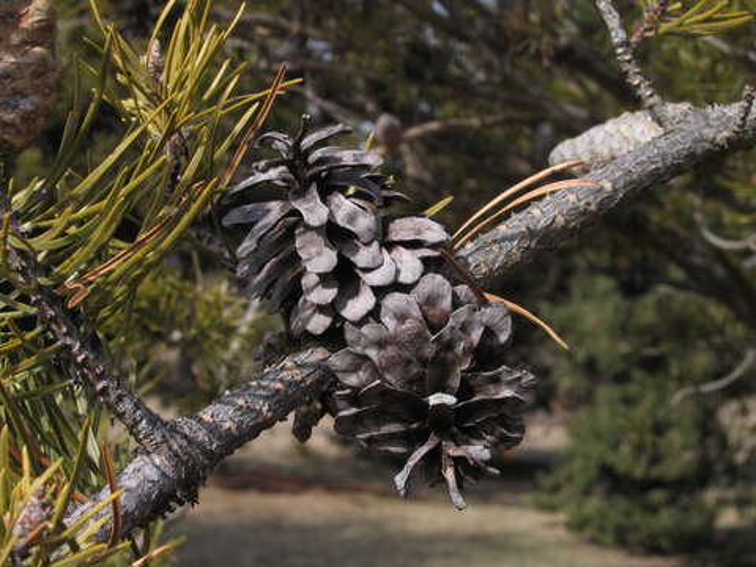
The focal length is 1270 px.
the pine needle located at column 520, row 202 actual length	4 centimetres
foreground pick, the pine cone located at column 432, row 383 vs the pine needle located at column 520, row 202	The pine cone
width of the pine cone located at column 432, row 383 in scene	4 centimetres
